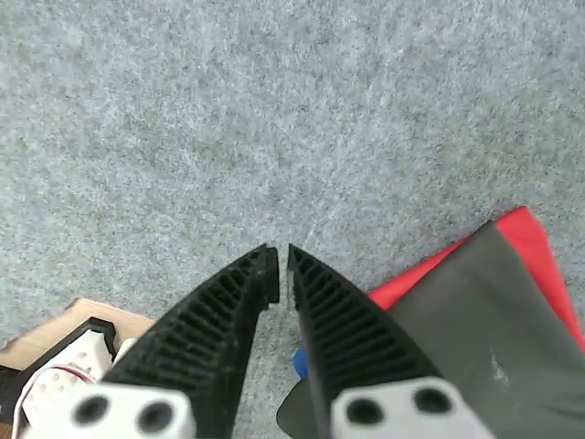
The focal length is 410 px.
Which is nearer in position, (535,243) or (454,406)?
(454,406)

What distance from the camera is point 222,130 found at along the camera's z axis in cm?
21.8

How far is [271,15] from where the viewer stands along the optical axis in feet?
0.666

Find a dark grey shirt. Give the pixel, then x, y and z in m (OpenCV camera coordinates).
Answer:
(483, 330), at (0.108, 0.064, 0.228)

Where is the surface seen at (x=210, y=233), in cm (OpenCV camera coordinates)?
(-4.4, 1.1, 23.5)

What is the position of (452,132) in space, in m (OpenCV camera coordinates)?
(0.090, -0.045, 0.227)

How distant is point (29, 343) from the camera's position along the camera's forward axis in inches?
9.85

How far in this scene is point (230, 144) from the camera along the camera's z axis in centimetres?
22.1

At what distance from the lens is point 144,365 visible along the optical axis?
0.087 metres

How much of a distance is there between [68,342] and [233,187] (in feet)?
0.445

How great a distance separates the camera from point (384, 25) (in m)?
0.208

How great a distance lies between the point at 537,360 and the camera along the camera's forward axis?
0.235 meters

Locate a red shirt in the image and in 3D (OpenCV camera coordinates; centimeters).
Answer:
[521, 228], at (13.2, 0.8, 23.5)

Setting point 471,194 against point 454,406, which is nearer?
point 454,406

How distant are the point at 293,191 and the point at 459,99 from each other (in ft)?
0.331

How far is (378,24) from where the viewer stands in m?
0.207

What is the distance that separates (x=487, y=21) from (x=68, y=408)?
237mm

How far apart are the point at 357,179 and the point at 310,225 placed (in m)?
0.037
